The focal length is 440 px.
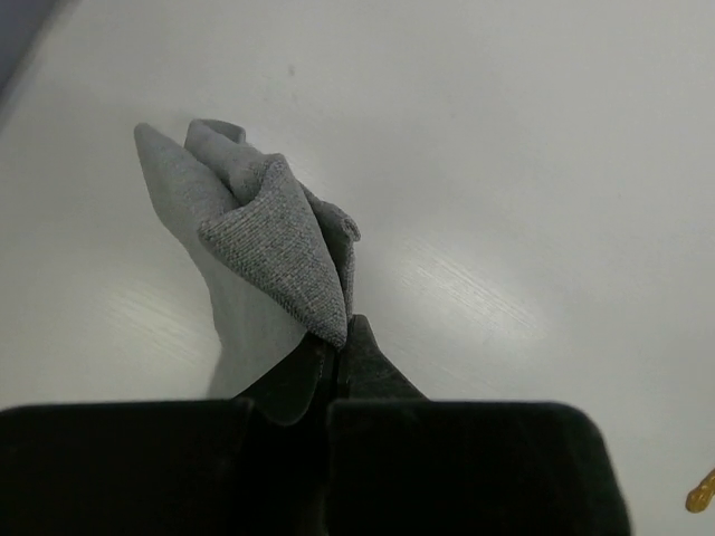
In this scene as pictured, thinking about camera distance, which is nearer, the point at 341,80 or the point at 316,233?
the point at 316,233

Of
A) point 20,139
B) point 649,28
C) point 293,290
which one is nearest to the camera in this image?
point 293,290

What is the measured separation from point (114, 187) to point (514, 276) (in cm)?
34.2

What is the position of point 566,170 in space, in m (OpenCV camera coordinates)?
(0.187, -0.094, 0.394)

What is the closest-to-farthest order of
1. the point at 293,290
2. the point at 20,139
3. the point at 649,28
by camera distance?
1. the point at 293,290
2. the point at 20,139
3. the point at 649,28

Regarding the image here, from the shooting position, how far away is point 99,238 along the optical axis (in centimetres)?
33.3

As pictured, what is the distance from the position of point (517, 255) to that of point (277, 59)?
10.34 inches

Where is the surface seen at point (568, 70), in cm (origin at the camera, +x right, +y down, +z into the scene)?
(18.2, -17.9, 38.0)

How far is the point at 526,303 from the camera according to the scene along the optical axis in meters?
0.41

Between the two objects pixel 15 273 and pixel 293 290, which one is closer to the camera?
pixel 293 290

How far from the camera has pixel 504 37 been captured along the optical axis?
366 millimetres

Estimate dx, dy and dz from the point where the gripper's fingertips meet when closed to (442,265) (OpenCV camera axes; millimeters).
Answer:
(78, -24, 236)

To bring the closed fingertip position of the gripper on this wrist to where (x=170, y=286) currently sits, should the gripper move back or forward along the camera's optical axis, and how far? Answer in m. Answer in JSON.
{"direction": "forward", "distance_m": 0.198}

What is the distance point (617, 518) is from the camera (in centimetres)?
2.9

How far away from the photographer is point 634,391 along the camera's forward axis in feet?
1.45

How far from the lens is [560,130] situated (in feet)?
1.27

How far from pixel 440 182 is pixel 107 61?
0.891ft

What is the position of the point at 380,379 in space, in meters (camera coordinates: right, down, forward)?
(0.004, 0.021, 0.088)

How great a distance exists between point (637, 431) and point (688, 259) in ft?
0.60

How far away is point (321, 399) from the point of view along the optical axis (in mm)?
78

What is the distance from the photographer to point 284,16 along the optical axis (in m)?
0.33

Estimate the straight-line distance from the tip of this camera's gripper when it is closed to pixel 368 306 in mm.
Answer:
230

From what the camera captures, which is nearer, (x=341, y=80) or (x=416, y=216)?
(x=341, y=80)

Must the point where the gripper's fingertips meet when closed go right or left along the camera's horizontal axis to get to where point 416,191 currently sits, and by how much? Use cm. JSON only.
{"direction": "right", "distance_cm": 5.3}

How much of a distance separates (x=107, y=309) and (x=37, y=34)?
0.669 feet

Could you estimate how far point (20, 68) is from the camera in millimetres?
308

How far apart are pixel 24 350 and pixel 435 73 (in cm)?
39.5
